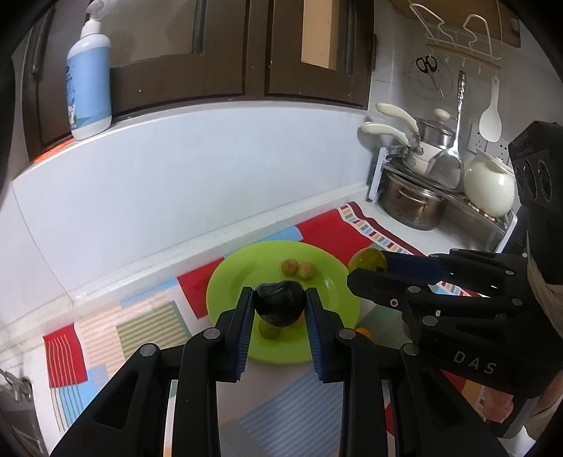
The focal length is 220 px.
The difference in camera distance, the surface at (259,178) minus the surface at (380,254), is 8 inches.
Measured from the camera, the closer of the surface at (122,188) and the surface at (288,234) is the surface at (122,188).
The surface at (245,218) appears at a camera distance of 14 inches.
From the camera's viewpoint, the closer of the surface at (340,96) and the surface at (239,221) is the surface at (239,221).
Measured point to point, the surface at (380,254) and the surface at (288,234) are 11 inches apart.
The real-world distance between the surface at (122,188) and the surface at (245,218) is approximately 8 inches.
